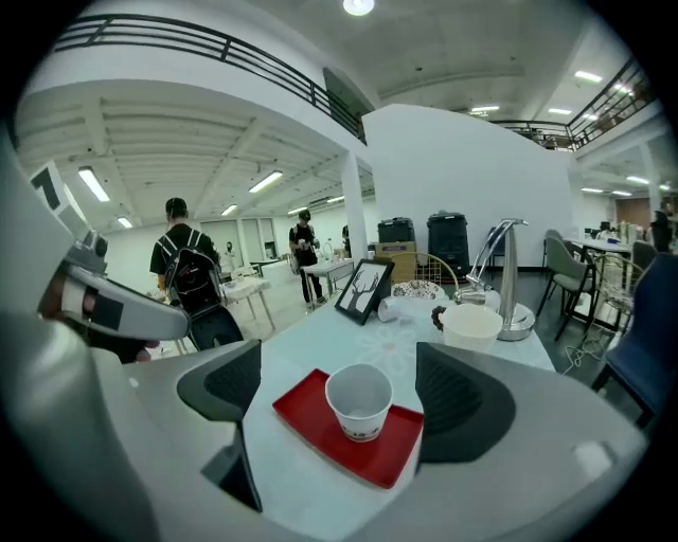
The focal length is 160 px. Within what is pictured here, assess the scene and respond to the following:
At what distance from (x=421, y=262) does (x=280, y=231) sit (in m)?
4.613

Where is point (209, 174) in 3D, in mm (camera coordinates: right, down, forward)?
(-2508, -1832, 2362)

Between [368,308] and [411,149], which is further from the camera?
[411,149]

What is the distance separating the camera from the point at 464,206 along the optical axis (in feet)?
7.145

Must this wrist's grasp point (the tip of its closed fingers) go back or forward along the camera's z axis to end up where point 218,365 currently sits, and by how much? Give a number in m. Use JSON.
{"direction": "back", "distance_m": 0.057}

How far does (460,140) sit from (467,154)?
11.22 inches

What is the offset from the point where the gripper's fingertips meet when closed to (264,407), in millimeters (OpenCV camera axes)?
(-113, 175, 93)

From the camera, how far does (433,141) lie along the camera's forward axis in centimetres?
215.3

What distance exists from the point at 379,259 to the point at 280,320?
2221mm

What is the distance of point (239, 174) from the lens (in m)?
2.774

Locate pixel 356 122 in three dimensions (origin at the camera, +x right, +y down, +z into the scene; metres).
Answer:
(0.421, -3.260, 2.841)

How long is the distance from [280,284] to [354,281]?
13.479ft

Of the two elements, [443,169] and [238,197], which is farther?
[238,197]

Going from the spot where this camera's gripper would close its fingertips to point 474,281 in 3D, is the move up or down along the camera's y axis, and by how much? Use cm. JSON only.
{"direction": "up", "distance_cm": 2.6}

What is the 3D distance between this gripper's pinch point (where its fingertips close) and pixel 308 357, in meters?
0.265

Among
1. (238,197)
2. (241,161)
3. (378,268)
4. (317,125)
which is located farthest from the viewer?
(238,197)

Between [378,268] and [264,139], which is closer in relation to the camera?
[378,268]

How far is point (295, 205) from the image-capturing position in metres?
5.297

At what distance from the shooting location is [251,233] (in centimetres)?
515.6

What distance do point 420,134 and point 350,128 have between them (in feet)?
4.524

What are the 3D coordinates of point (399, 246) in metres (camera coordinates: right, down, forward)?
(0.921, -0.321, 2.270)

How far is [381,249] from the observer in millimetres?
2447

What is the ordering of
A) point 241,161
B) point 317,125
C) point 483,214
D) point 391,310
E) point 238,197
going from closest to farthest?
point 391,310 → point 317,125 → point 483,214 → point 241,161 → point 238,197

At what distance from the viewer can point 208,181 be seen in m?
2.616

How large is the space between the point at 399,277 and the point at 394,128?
2.894m

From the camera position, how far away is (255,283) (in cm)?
191.3

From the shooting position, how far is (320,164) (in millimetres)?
3190
